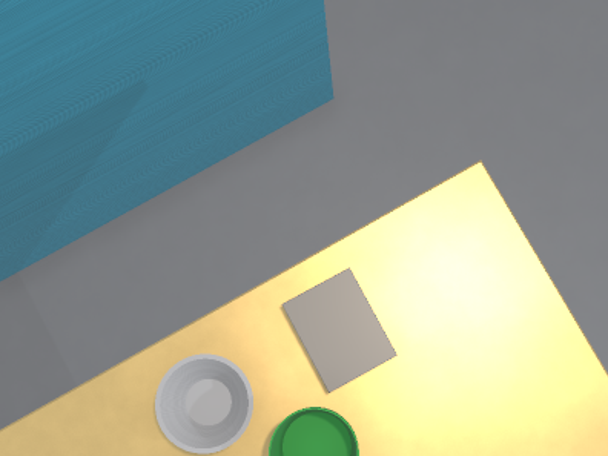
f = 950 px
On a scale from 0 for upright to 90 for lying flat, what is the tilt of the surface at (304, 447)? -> Roughly 90 degrees
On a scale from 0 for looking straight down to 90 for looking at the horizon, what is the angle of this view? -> Roughly 8 degrees
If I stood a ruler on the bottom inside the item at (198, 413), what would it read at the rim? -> Roughly 2.4 cm
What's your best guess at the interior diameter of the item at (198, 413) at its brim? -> Roughly 7.8 cm
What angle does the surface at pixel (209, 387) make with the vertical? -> Roughly 88 degrees
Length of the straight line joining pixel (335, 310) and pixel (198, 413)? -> Roughly 15.5 cm
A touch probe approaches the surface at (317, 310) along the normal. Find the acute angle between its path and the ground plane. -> Roughly 90 degrees
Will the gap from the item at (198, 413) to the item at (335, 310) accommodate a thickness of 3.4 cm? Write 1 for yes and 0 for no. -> 1
